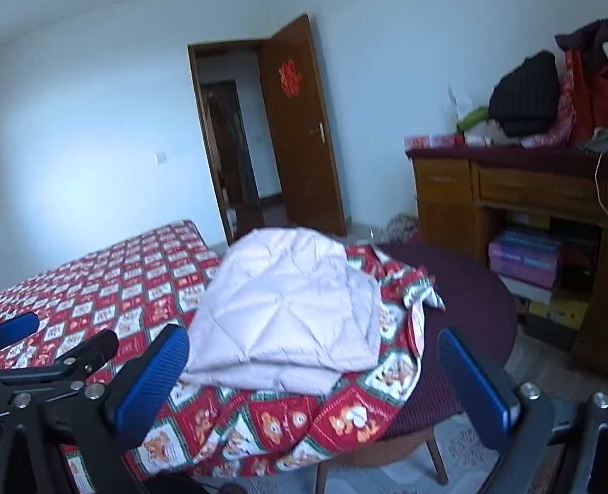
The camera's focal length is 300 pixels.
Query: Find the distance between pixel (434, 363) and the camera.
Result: 1.3 feet.
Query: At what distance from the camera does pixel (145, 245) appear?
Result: 4.3 feet.
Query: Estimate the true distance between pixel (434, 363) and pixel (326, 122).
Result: 7.3 feet.
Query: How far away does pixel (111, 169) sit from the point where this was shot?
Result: 6.9 feet.
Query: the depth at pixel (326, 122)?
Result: 7.5 feet.
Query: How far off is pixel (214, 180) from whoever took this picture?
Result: 8.7 feet.
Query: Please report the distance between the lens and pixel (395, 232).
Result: 6.5 feet.
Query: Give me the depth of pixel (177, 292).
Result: 2.5 feet.
